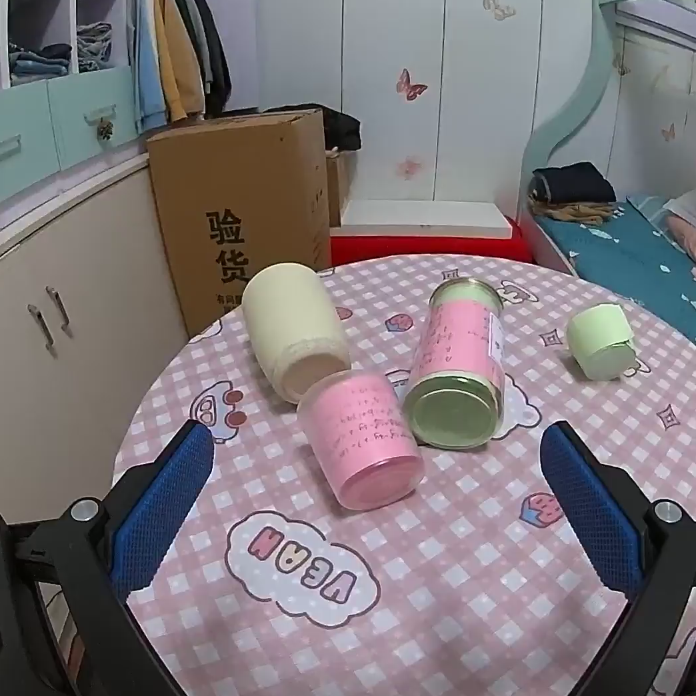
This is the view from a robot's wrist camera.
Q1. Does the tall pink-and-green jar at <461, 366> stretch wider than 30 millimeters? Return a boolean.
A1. true

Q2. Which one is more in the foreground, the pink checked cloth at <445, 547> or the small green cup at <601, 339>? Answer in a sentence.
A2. Of the pink checked cloth at <445, 547> and the small green cup at <601, 339>, the shallower in depth is the pink checked cloth.

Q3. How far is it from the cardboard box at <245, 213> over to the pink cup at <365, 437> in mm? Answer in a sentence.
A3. The distance of the cardboard box at <245, 213> from the pink cup at <365, 437> is about 920 millimeters.

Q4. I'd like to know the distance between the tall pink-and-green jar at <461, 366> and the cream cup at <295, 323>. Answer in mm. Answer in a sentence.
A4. The 3D distance between the tall pink-and-green jar at <461, 366> and the cream cup at <295, 323> comes to 123 millimeters.

